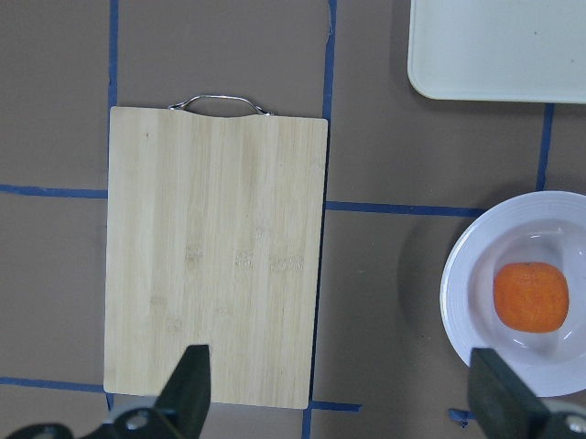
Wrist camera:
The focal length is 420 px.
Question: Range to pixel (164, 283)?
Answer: approximately 48.7 cm

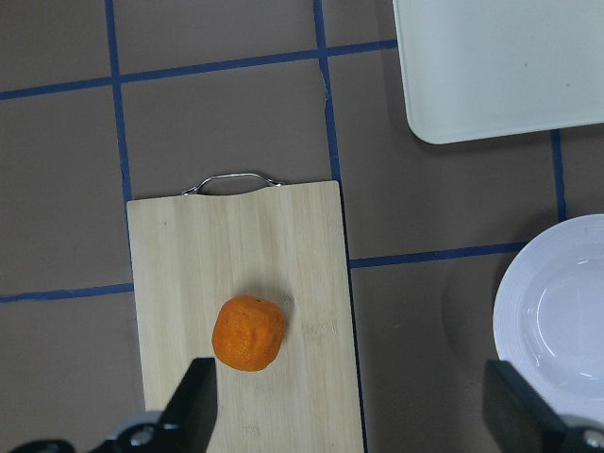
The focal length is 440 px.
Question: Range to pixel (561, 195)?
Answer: approximately 47.5 cm

